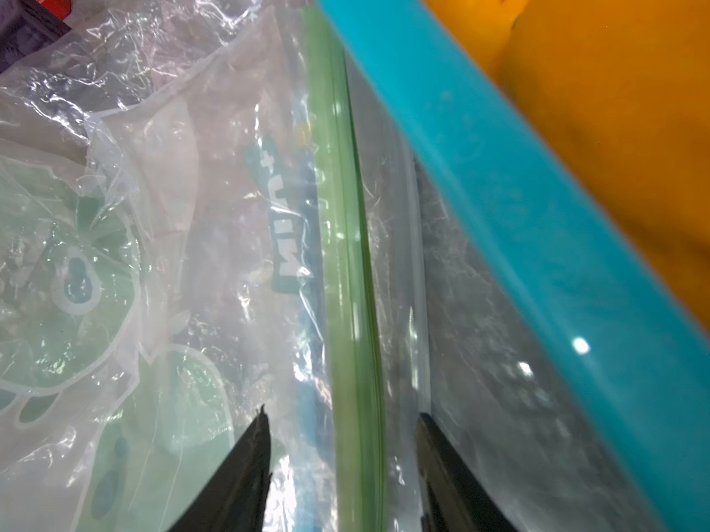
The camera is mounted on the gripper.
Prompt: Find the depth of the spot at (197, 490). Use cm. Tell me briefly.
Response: It's about 14.8 cm away.

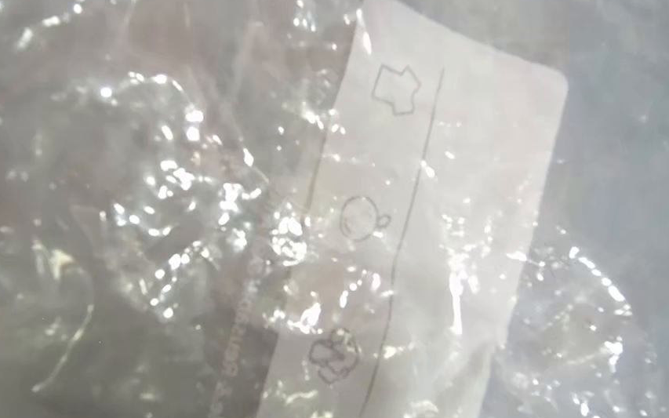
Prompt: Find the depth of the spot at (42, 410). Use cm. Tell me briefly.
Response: It's about 8.9 cm away.

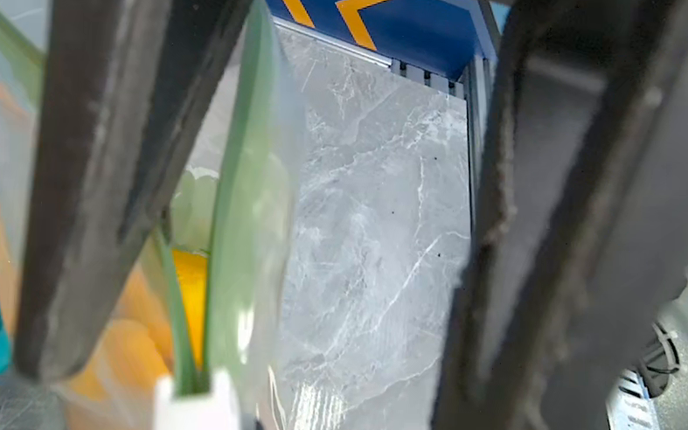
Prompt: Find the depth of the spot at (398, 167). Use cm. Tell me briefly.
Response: It's about 57.7 cm away.

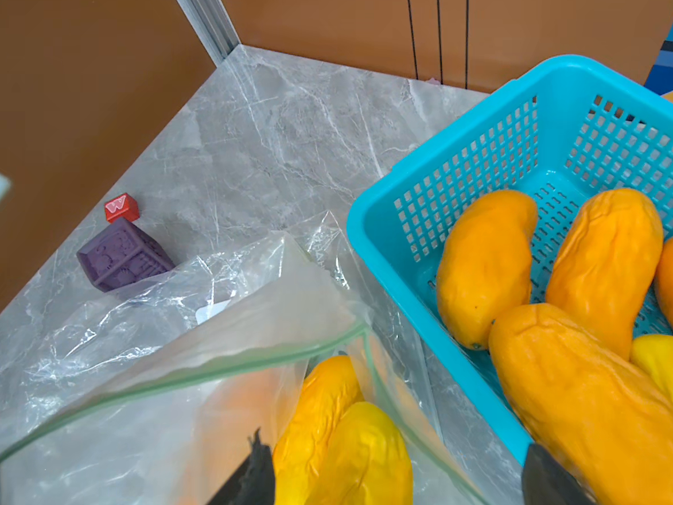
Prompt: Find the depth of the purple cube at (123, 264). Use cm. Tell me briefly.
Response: It's about 42.0 cm away.

